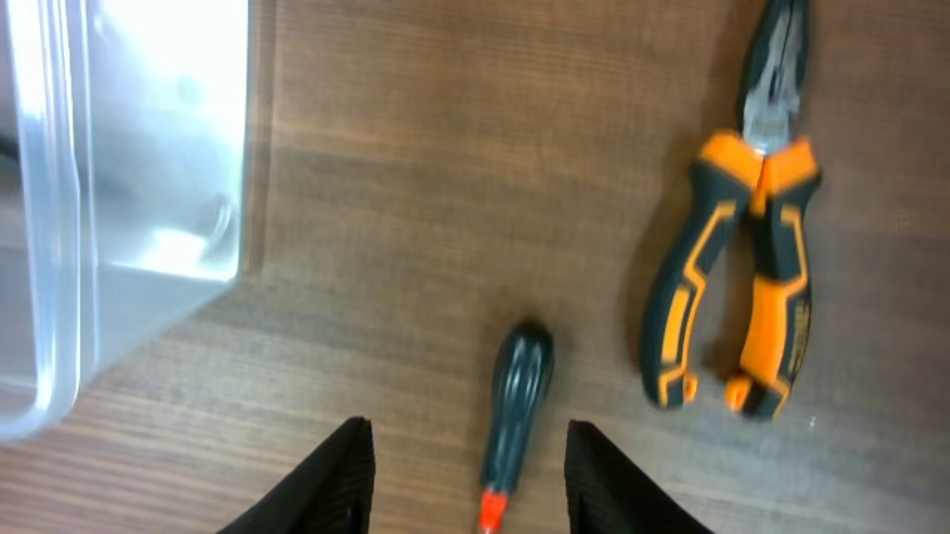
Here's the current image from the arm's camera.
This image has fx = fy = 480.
<question>fingertips to the container near (x=123, y=73), forward component along the gripper's pointing direction only?</question>
<answer>approx. 13.5 cm</answer>
<question>Test item: indicate whether the screwdriver near (x=526, y=355) is located left or right of the gripper.</question>
<answer>right</answer>
<question>How much further along its pointing direction must the tool tip go to reach the level of the screwdriver near (x=526, y=355)?</question>
<answer>approx. 8.1 cm</answer>
<question>Shift the hand to face the container near (x=123, y=73): how much over and up or down?</question>
<answer>14.1 cm to the left and 6.2 cm up</answer>
